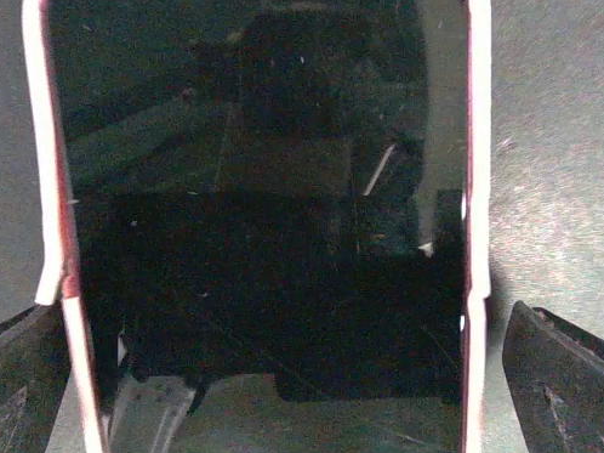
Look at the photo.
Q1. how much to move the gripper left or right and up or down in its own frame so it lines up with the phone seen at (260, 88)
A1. Left by 0.5 centimetres; up by 4.7 centimetres.

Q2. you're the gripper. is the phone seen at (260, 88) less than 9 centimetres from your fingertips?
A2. Yes.

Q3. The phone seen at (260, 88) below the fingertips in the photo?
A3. No.

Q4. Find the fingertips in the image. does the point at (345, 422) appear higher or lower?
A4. Lower.

